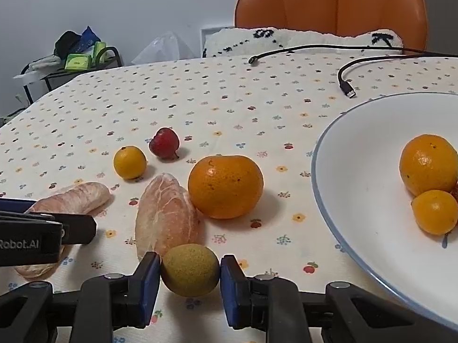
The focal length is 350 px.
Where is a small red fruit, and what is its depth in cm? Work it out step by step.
Location: (164, 146)
Endpoints: (157, 156), (175, 132)
Size in pixels = sqrt((175 - 157)^2 + (156 - 132)^2) = 30 px
Physical size: about 2.3 cm
Depth = focal length * physical size / size in pixels = 350 * 2.3 / 30 = 26.8 cm
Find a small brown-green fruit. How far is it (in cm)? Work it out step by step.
Location: (188, 266)
Endpoints: (190, 244), (190, 297)
Size in pixels = 297 - 244 = 53 px
Physical size: about 2.2 cm
Depth = focal length * physical size / size in pixels = 350 * 2.2 / 53 = 14.5 cm
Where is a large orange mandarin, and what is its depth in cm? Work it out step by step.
Location: (224, 186)
Endpoints: (187, 187), (263, 187)
Size in pixels = 263 - 187 = 76 px
Physical size: about 4.3 cm
Depth = focal length * physical size / size in pixels = 350 * 4.3 / 76 = 19.8 cm
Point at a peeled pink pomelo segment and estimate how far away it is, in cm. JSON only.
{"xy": [167, 222], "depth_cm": 19.3}
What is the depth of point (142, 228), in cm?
20.6
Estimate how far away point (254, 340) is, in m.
0.14
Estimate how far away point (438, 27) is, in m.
1.23
